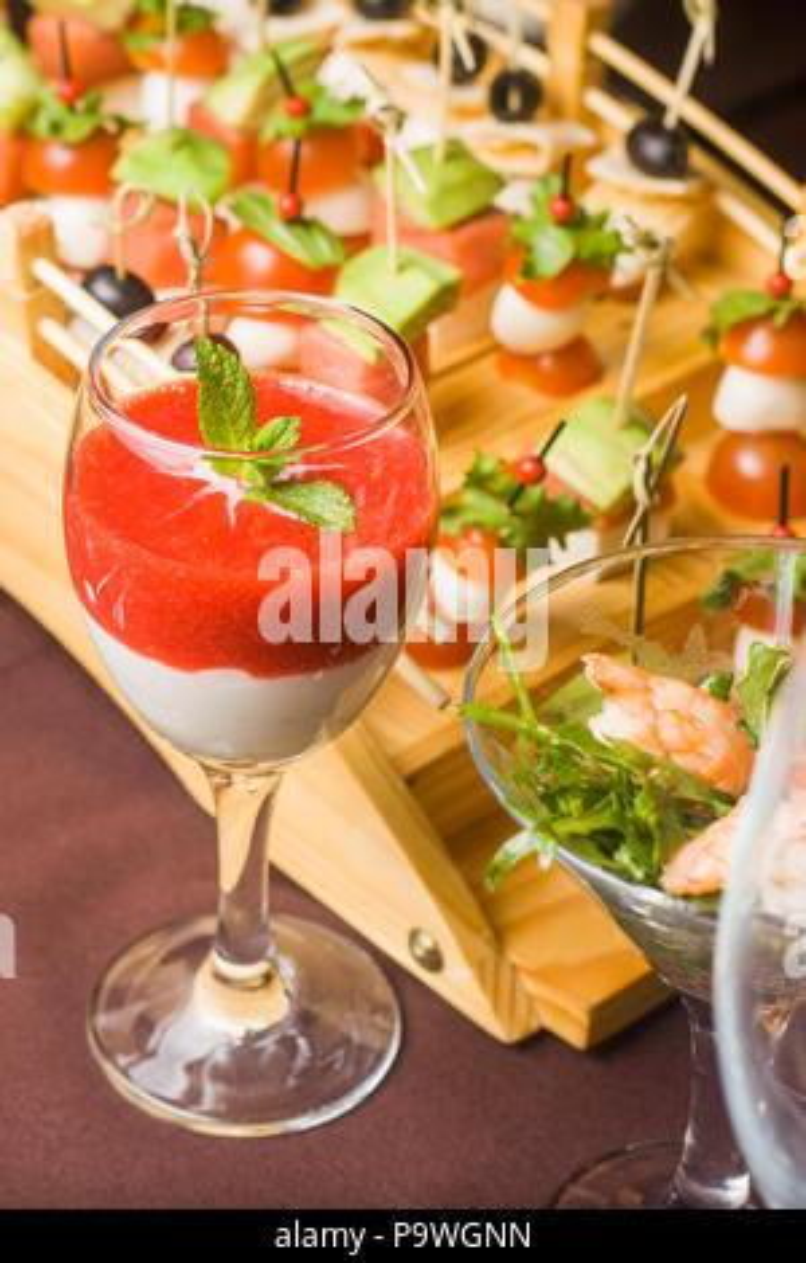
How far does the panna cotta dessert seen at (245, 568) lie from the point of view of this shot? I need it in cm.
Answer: Depth: 53.0 cm.
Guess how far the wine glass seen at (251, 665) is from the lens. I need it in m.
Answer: I'd say 0.542 m.
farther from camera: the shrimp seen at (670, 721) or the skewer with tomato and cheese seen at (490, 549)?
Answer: That's the skewer with tomato and cheese.
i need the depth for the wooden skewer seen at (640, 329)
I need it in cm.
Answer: Its depth is about 65.5 cm.
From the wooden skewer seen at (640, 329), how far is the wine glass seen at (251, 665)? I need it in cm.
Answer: Looks like 15.8 cm.
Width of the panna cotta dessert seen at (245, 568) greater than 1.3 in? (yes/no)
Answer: Yes.
